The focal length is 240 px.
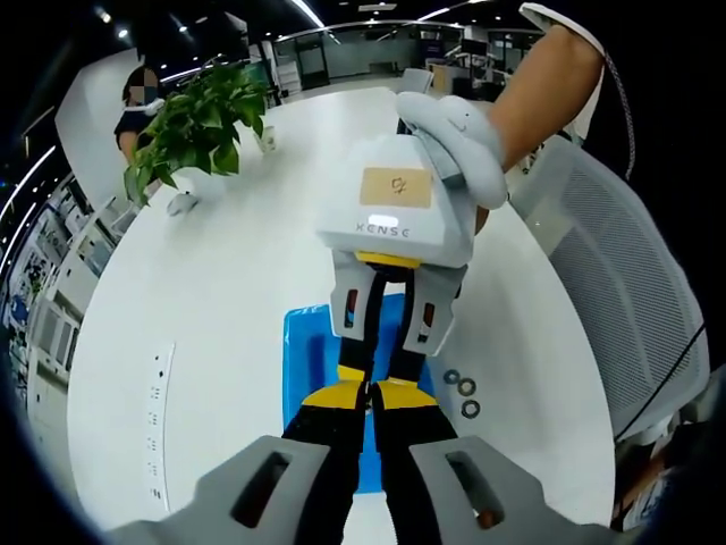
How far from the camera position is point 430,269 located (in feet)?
0.46

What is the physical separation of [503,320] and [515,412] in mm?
107

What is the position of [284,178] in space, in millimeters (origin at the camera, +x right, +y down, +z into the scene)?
(-188, -216, 493)

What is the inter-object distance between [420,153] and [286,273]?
0.28 metres

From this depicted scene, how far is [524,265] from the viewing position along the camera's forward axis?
0.28 meters

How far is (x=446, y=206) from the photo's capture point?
0.08 m

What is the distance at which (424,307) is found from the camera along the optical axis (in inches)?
5.65

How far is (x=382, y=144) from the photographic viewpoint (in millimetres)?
85

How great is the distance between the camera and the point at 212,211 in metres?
0.46

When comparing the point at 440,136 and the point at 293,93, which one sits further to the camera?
the point at 293,93

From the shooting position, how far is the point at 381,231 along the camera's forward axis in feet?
0.27

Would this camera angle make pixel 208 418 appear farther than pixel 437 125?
Yes

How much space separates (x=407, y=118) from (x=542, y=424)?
0.931ft

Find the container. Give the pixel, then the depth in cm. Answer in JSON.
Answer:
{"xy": [304, 353], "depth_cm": 22.9}

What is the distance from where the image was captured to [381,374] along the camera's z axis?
220mm

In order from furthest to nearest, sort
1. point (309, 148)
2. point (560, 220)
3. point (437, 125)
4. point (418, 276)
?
point (309, 148) → point (560, 220) → point (418, 276) → point (437, 125)

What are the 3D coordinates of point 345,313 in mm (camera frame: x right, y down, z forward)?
(-14, 27, 157)

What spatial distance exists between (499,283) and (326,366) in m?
0.23
